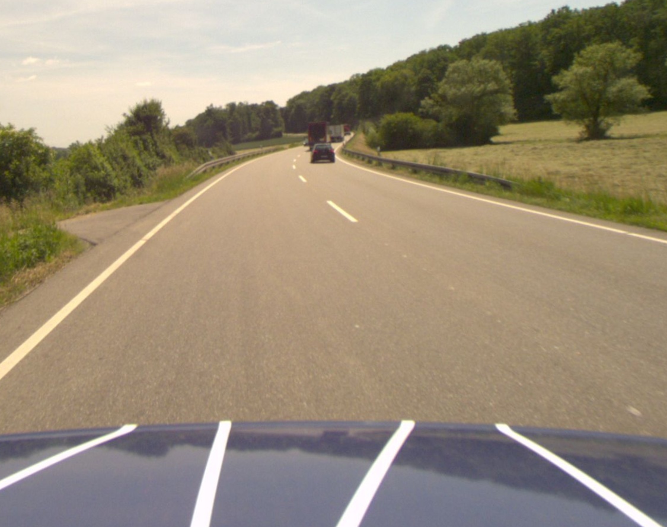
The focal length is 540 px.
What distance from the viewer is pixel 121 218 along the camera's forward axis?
12.7m

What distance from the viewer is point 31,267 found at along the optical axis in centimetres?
647

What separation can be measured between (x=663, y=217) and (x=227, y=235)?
7.63 meters

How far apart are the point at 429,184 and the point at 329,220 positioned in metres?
9.34

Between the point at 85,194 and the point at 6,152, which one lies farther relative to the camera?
the point at 85,194

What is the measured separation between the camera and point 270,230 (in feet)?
34.4

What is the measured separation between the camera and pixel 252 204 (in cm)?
1490

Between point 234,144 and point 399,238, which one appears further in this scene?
point 234,144

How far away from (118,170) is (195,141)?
25.2 metres

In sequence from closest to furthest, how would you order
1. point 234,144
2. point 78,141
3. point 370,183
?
point 370,183 → point 78,141 → point 234,144

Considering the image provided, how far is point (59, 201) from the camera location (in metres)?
18.6

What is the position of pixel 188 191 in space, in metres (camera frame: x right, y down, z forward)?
(-5.33, -2.50, 18.82)

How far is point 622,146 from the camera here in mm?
56899

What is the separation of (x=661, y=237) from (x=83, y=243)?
9614 mm

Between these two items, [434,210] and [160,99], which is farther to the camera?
[160,99]

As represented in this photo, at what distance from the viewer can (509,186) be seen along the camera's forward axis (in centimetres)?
1596

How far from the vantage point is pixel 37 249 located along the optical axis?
7688 millimetres

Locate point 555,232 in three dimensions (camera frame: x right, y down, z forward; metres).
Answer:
(3.68, -0.64, 10.43)

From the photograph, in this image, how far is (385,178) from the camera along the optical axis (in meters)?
23.8

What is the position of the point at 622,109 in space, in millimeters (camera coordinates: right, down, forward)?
(36496, -20541, 76979)

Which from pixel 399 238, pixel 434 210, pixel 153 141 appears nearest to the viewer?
pixel 399 238

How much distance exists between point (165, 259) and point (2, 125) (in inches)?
558

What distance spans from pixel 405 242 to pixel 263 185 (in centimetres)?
1265
